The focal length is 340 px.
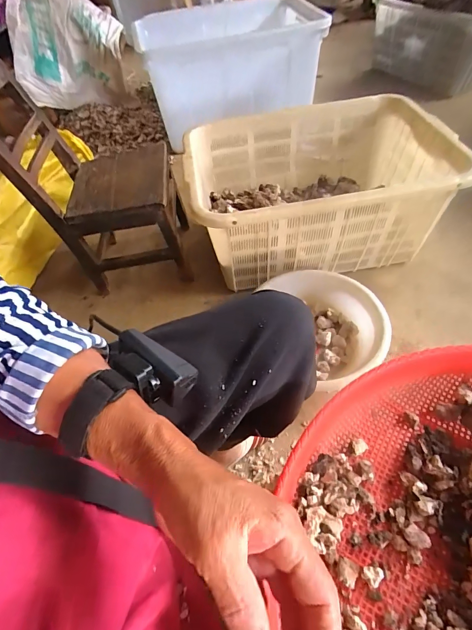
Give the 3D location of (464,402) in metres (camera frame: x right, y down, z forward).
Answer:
(0.271, 0.104, 0.393)

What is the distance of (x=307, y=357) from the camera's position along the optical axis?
0.38 metres

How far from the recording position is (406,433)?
15.70 inches

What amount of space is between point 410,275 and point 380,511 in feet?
2.46

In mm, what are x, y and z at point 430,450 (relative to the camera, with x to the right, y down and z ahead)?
(221, 154, 375)

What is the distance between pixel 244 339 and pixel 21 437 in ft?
0.69

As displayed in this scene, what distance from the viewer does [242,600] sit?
163mm

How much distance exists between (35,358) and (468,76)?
2.11 meters

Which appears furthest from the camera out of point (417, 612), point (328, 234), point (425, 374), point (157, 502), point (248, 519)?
point (328, 234)

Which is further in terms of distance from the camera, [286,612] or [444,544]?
[444,544]

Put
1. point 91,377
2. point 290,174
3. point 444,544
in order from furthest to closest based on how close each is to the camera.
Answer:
point 290,174, point 444,544, point 91,377

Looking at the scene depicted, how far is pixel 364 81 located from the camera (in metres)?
1.75

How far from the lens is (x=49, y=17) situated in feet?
4.39

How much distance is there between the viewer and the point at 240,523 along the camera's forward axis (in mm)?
177

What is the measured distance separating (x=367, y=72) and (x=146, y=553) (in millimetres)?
2124

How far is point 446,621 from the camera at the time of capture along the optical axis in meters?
0.30

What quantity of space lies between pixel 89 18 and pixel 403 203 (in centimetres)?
145.1

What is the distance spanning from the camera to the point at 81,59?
143.0 centimetres

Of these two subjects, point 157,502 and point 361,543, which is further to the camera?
point 361,543

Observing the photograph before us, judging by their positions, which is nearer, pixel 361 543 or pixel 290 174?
pixel 361 543

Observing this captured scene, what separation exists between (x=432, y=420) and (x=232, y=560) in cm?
34.2

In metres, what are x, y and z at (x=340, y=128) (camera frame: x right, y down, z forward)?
(0.311, -0.552, 1.015)

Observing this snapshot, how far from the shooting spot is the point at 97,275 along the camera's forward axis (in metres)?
0.89
